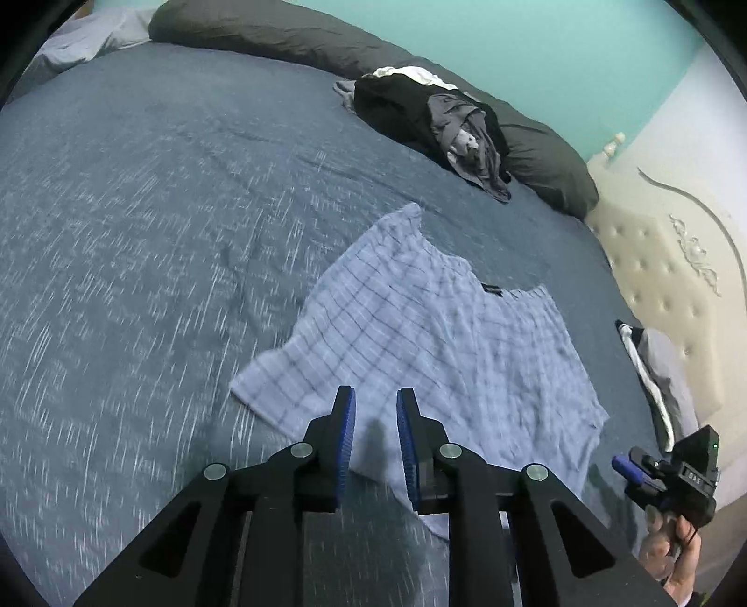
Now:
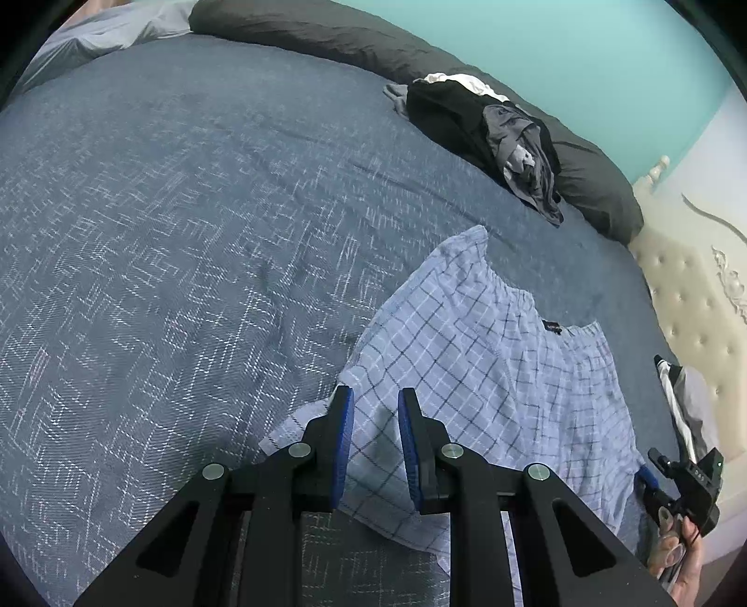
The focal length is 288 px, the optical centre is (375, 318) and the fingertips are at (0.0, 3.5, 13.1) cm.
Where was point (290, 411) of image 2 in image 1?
[252, 359]
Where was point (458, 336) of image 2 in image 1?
[393, 295]
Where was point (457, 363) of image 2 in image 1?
[392, 316]
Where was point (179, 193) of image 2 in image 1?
[153, 194]
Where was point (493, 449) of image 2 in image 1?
[434, 389]
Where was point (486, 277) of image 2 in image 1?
[420, 246]
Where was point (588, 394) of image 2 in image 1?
[532, 346]
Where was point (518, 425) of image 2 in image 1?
[457, 370]
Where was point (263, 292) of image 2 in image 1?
[226, 268]
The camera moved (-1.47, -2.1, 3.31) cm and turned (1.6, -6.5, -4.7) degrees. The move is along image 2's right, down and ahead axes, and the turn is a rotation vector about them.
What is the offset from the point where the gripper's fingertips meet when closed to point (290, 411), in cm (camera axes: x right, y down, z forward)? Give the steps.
Same point in image 1: (252, 359)
Lens distortion: too large to triangulate
Depth by eye ≈ 12.8 cm
Right of the camera ≈ -4.1 cm
Down from the camera ≈ 4.5 cm
Offset = (right, down, depth) - fingertips = (-4.1, 4.5, 12.8) - (0.0, 3.5, 13.1) = (-4.1, 1.0, -0.3) cm
Would closing now pinch that exact spot? maybe
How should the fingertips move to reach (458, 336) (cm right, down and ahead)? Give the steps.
Same point in image 1: (393, 295)
Lens distortion: too large to triangulate
Depth by eye ≈ 18.2 cm
Right of the camera ≈ 5.4 cm
Down from the camera ≈ 1.2 cm
Offset = (right, down, depth) - fingertips = (5.4, 1.2, 18.2) - (0.0, 3.5, 13.1) = (5.4, -2.3, 5.1) cm
Would closing now pinch that exact spot? no
